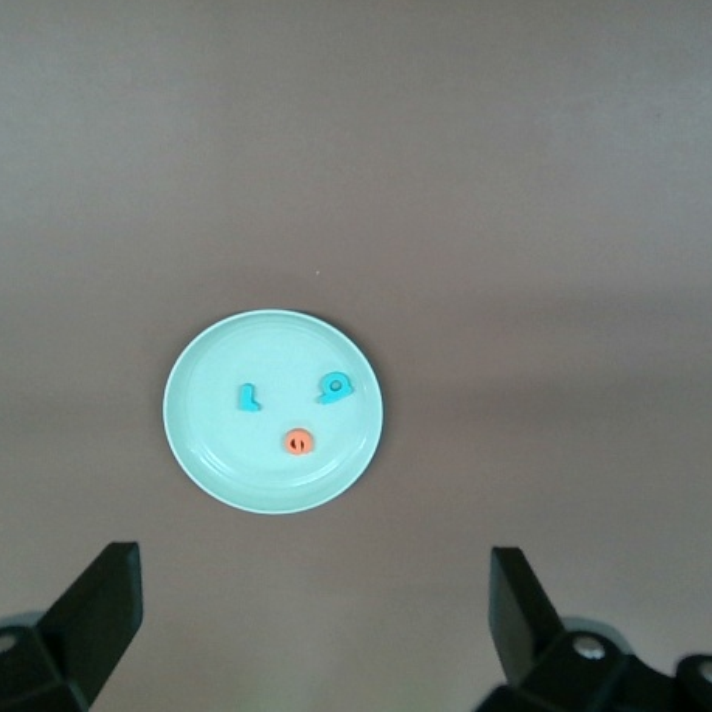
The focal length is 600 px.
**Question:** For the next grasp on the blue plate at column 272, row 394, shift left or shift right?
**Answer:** left

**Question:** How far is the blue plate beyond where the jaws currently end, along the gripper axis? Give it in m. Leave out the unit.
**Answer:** 0.398

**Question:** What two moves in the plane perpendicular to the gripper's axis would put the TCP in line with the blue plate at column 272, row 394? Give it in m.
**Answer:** left: 0.068, down: 0.036

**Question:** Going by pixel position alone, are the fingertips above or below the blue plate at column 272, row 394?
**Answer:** below

